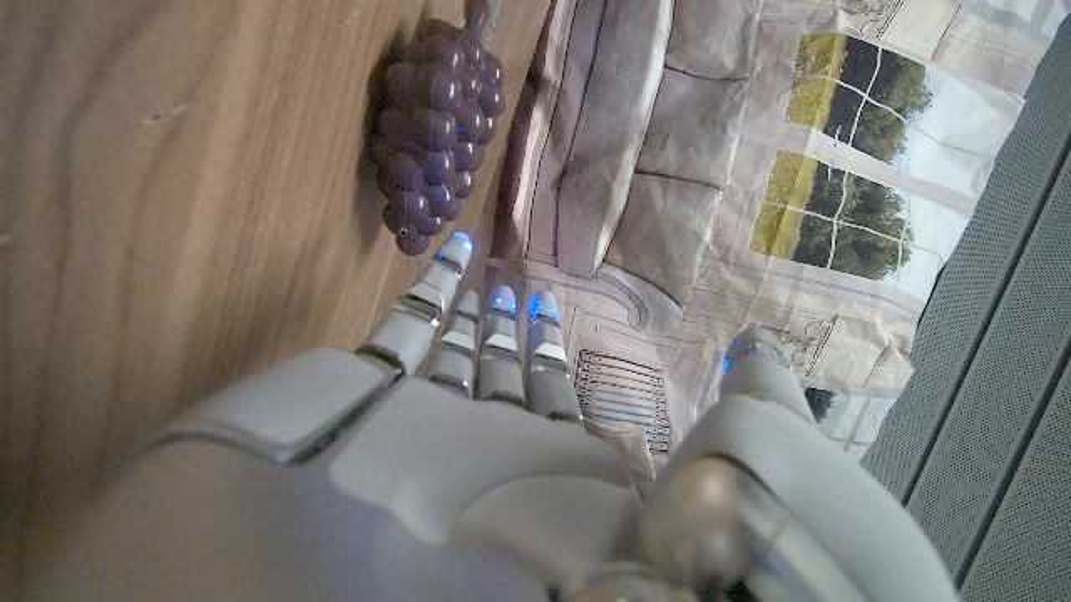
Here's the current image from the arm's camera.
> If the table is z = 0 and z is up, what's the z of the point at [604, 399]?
28.9 centimeters
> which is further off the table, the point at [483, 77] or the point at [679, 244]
the point at [679, 244]
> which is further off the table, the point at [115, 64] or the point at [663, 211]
the point at [663, 211]
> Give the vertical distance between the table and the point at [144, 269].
0.0 centimeters
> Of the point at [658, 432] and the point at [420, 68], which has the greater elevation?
the point at [658, 432]
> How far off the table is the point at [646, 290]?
31.2 centimeters
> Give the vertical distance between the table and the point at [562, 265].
15.3 centimeters
